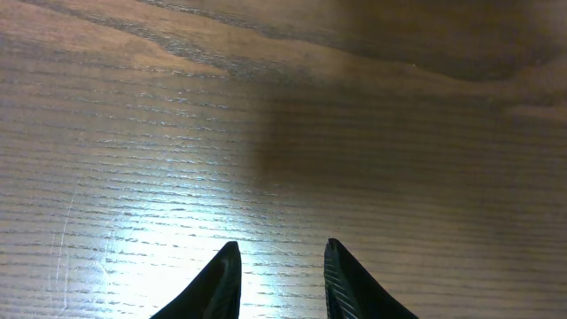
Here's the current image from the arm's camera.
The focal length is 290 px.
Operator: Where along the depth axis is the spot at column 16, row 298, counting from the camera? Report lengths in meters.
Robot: 0.132 meters
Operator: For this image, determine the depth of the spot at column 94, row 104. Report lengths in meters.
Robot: 0.128 meters
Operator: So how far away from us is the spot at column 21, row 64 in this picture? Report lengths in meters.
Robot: 0.125 meters
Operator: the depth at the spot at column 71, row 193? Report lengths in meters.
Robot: 0.130 meters
